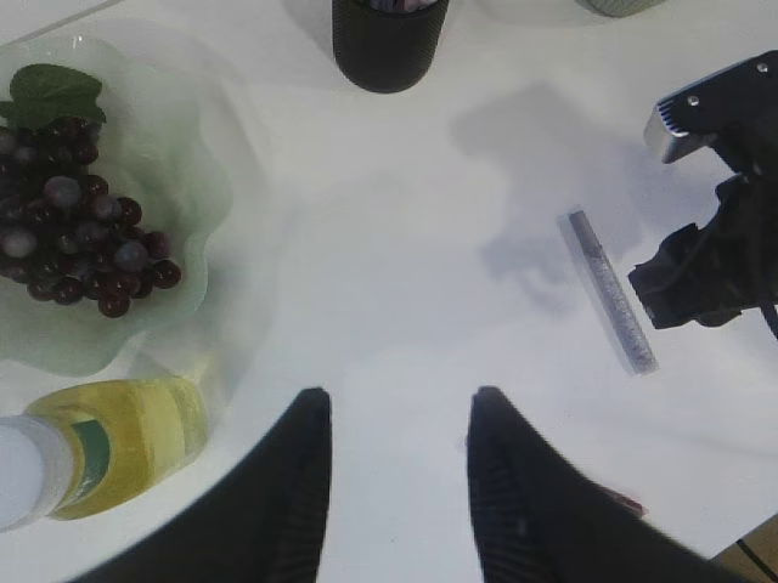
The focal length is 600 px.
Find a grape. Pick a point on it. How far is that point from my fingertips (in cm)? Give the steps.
Where the fingertips would meet: pixel (401, 429), depth ≈ 12.0 cm
Grape: pixel (61, 188), depth ≈ 34.8 cm
Ahead = object depth - fingertip depth = 34.8 - 12.0 = 22.8 cm
Right of the fingertips ≈ -19.2 cm
Down from the fingertips ≈ -7.9 cm
Straight-line distance = √(ahead² + right² + down²) = √(22.8² + (-19.2)² + (-7.9)²) = 30.8 cm
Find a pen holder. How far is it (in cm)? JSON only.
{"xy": [384, 49], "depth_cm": 40.6}
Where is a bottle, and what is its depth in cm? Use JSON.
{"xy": [90, 446], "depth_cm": 25.1}
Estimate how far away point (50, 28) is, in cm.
45.5
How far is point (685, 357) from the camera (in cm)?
45.0
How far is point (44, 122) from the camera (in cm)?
38.1
